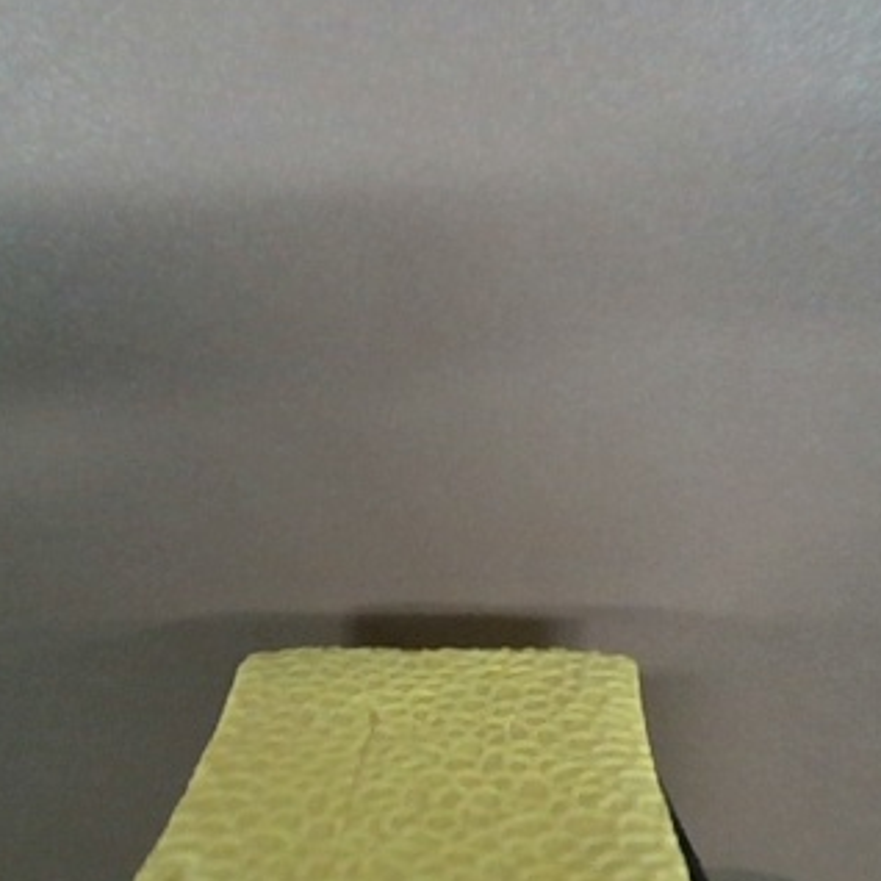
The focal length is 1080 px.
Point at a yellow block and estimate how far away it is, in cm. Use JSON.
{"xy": [419, 868], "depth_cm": 10.8}
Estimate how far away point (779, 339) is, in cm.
16.8
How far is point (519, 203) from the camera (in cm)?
16.3
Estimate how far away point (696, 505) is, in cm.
17.5
